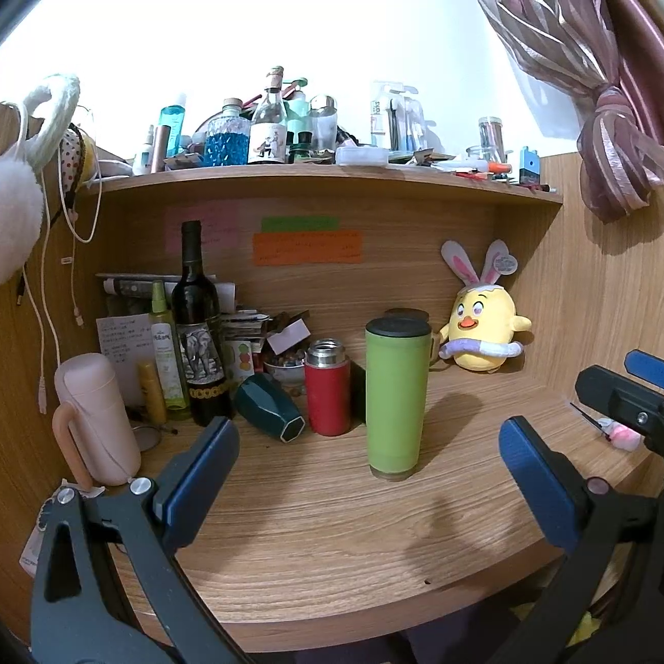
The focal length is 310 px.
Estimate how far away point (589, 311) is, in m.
0.44
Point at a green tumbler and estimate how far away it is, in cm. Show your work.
Location: (397, 396)
Opposite edges: (366, 395), (426, 394)
Size in pixels = sqrt((426 - 366)^2 + (395 - 394)^2) = 60 px
Actual size ≈ 6.1 cm
Depth = focal length * actual size / size in pixels = 310 * 6.1 / 60 = 31.5 cm
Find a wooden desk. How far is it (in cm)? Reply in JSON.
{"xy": [319, 537], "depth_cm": 25.1}
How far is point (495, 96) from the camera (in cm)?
59.1
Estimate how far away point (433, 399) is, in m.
0.52
